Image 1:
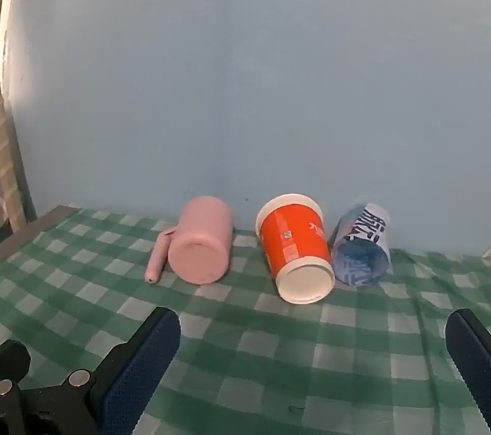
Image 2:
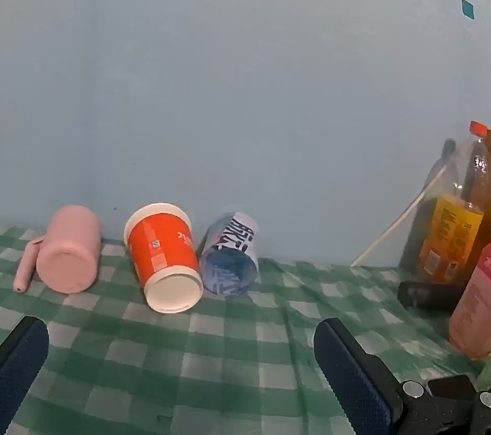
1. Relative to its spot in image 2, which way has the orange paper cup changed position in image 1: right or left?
right
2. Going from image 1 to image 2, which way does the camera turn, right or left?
right
